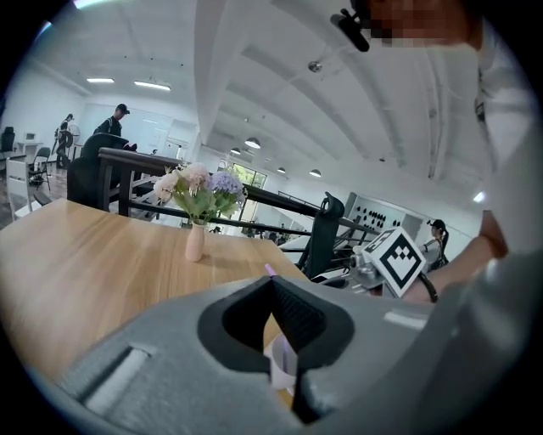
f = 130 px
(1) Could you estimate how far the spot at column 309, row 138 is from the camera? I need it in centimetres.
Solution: About 458.0 cm
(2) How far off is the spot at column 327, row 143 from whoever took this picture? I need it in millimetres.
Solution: About 4665 mm
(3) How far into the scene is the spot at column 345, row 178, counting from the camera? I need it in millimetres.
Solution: About 5442 mm
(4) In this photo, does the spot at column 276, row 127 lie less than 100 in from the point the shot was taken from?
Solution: No
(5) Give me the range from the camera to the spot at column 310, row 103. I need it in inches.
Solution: About 112.6 in
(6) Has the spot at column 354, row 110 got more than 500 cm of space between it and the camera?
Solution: No
